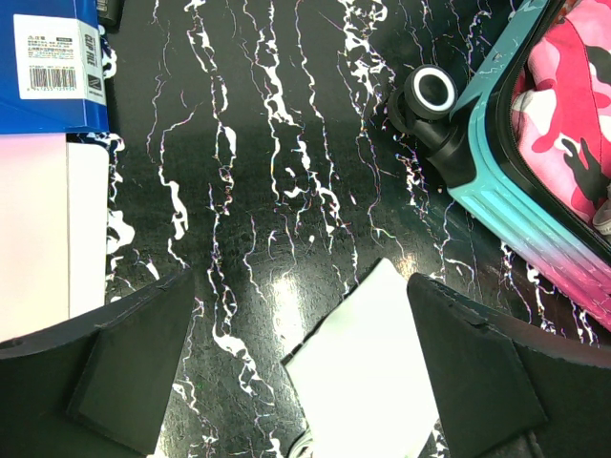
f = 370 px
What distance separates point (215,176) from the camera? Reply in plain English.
Point (215,176) sits 34.4 cm from the camera.
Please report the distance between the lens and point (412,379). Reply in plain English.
The camera sees point (412,379) at a depth of 35.9 cm.
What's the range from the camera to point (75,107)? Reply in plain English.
Point (75,107) appears at a camera distance of 28.6 cm.
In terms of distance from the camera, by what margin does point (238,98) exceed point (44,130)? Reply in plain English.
The distance from the camera to point (238,98) exceeds that to point (44,130) by 7.4 cm.
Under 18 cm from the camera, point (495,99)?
no
